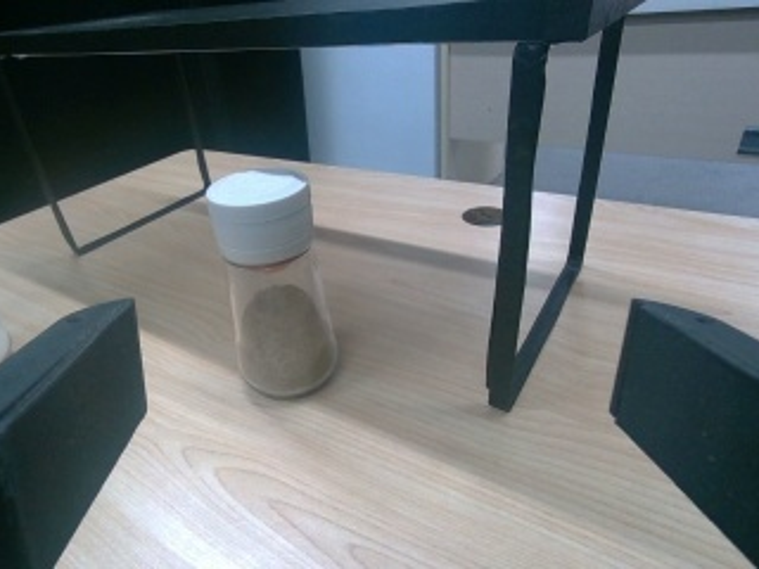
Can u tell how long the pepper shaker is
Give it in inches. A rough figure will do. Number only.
7
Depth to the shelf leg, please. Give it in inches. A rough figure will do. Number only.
11
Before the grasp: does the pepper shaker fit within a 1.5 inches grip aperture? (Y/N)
N.
